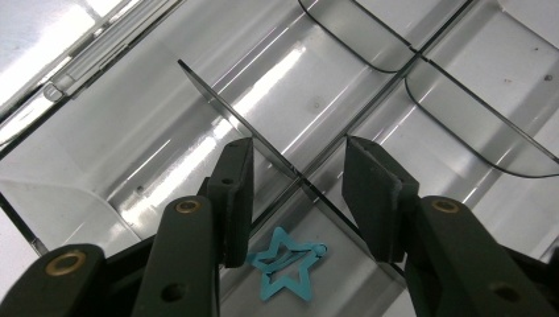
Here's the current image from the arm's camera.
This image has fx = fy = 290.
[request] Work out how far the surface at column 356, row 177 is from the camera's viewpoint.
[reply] about 9 centimeters
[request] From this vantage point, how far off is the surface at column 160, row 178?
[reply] about 12 centimeters
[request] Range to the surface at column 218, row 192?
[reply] about 7 centimeters
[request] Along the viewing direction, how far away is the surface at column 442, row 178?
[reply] about 11 centimeters
